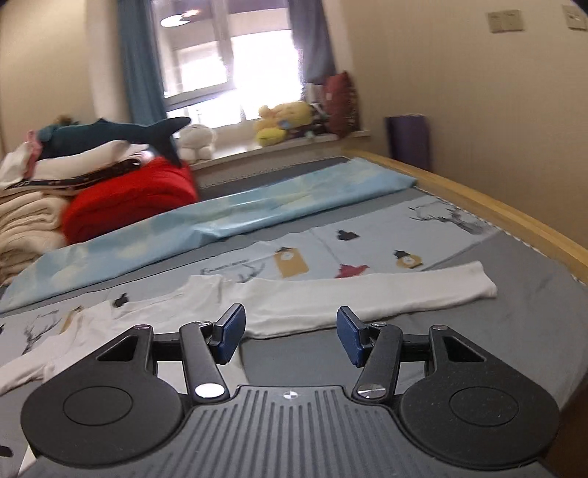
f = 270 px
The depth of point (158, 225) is 87 cm.
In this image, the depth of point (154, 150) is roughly 102 cm.
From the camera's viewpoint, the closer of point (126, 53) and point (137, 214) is point (137, 214).
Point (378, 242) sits 63 cm from the camera.
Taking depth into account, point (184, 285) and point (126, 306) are 16 cm apart.
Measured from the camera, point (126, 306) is 57 cm away.
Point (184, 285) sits 62 cm from the camera.
